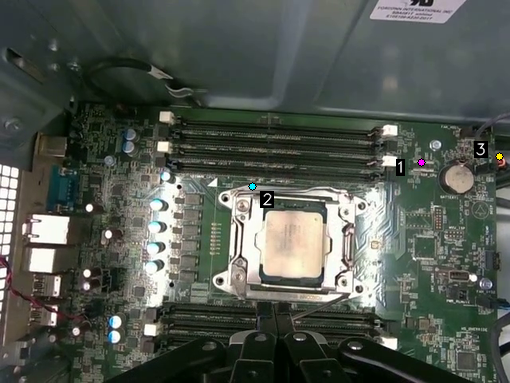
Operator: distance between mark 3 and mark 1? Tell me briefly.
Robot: Roughly 4.5 centimeters in a straight line.
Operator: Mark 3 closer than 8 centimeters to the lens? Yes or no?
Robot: No.
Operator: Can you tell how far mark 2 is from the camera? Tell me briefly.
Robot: Estimated at 21.7 centimeters.
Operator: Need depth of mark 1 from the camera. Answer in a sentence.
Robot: It's about 22.2 centimeters away.
